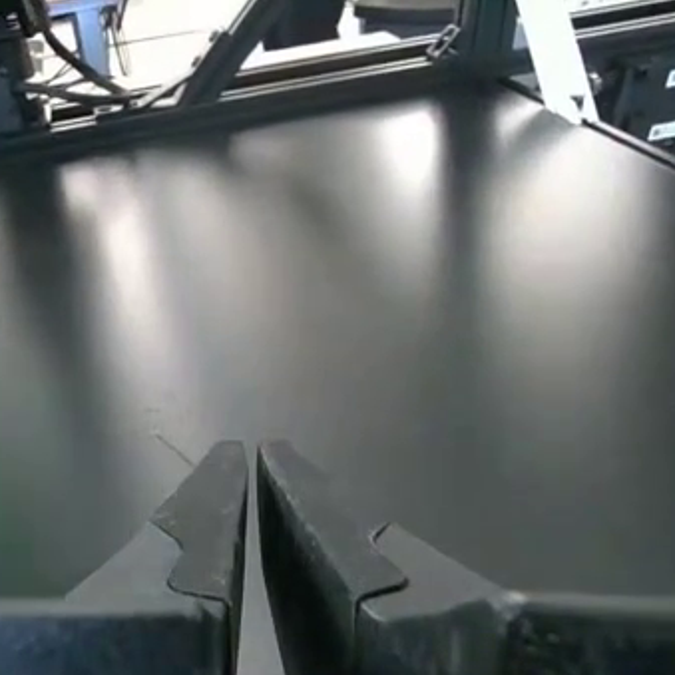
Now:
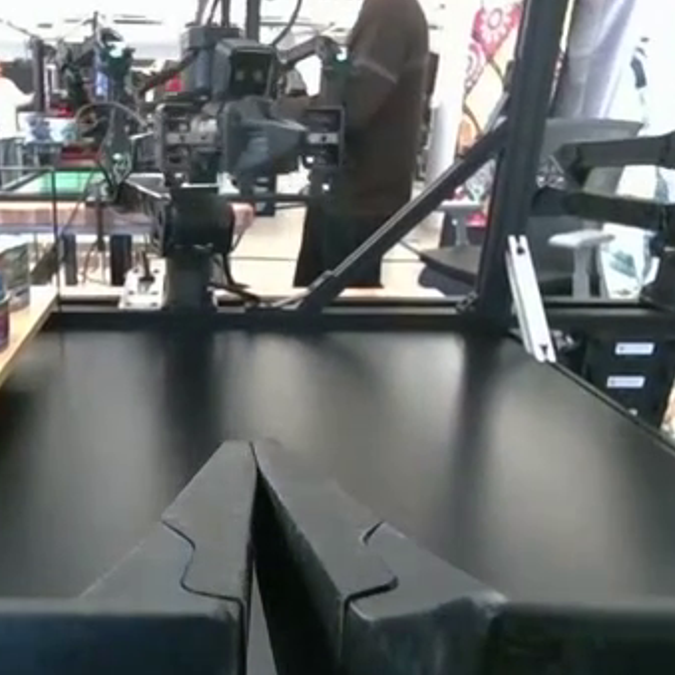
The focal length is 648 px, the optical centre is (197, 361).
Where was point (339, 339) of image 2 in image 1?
[253, 141]
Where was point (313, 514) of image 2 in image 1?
on the gripper
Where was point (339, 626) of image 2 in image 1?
on the gripper
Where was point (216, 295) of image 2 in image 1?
[46, 104]
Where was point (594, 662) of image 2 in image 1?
on the gripper
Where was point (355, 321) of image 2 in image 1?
[271, 106]
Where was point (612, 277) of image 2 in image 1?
out of view
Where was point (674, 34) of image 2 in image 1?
out of view
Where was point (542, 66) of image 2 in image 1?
out of view
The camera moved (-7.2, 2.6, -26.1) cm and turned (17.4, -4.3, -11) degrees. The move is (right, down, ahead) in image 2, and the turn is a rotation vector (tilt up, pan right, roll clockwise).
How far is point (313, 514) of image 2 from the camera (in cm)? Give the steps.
Same point in image 1: it moves with the camera, so can't triangulate
Depth ≈ 7.6 cm
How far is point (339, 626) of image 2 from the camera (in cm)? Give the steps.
Same point in image 1: it moves with the camera, so can't triangulate
Depth ≈ 6.2 cm
